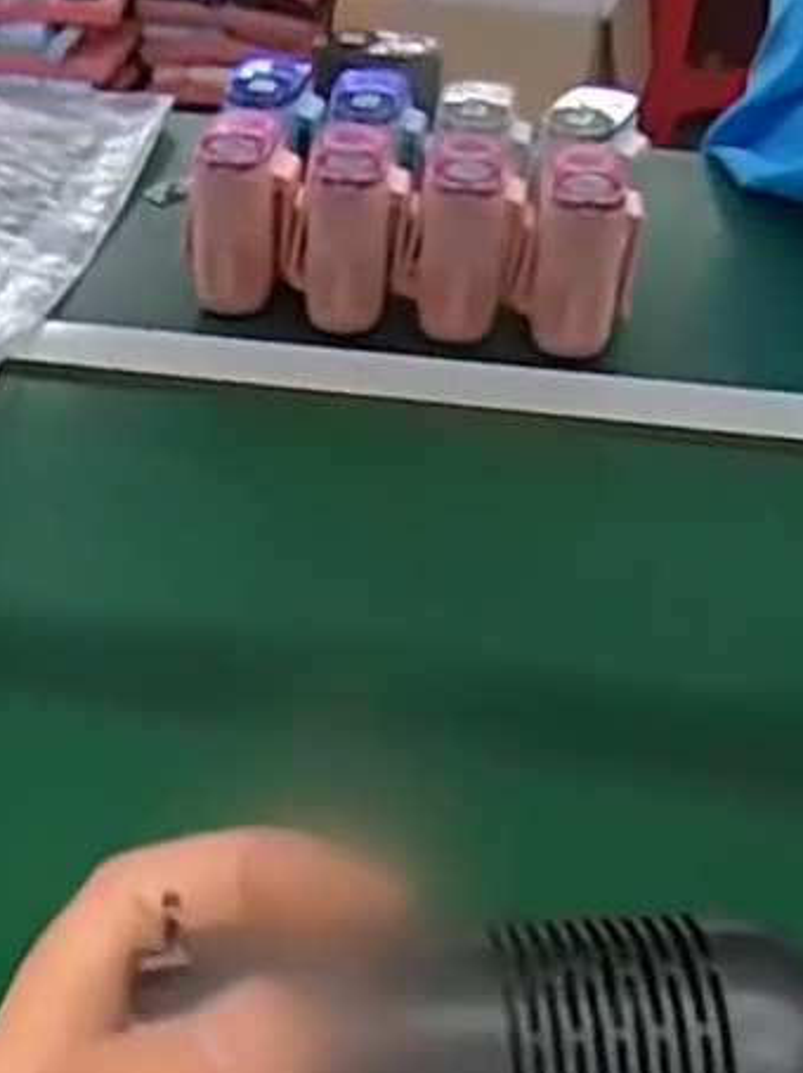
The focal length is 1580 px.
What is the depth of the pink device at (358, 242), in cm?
76.9
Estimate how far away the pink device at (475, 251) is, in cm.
75.6
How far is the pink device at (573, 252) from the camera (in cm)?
74.1
